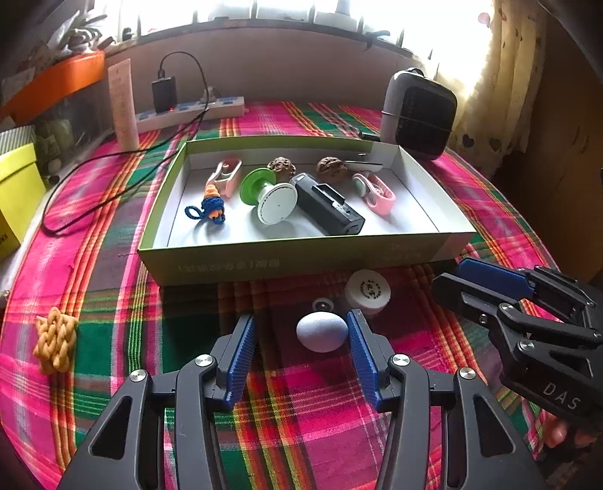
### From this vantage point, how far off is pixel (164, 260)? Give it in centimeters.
In this image, the depth of pixel (164, 260) is roughly 11.0 cm.

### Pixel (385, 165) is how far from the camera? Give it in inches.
Measured from the camera, pixel (385, 165) is 10.2 in away.

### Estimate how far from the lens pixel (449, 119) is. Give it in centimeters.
From the viewpoint of this photo, pixel (449, 119) is 25.2 cm away.

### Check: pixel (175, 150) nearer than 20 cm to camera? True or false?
false

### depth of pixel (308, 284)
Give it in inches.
The depth of pixel (308, 284) is 5.7 in.

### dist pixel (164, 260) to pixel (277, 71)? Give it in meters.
The straight-line distance between pixel (164, 260) and pixel (277, 71) is 0.543 m.

